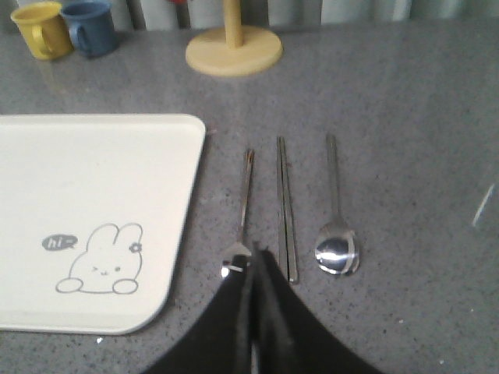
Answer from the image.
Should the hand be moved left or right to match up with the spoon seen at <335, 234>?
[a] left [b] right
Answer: [b]
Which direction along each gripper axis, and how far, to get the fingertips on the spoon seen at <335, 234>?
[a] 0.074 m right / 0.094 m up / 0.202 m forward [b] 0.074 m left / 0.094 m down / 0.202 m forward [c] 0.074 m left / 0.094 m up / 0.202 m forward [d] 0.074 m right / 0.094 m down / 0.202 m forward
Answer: [d]
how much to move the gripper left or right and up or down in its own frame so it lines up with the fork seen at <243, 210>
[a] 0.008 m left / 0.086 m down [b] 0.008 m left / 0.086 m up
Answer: [a]
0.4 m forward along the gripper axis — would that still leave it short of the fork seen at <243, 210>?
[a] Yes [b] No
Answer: [b]
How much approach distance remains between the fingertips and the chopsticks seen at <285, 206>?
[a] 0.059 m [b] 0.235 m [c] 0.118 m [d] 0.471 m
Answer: [b]
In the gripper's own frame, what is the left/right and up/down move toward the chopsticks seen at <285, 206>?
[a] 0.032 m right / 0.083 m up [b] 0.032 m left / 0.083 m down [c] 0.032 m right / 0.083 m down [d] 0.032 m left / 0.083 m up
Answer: [c]
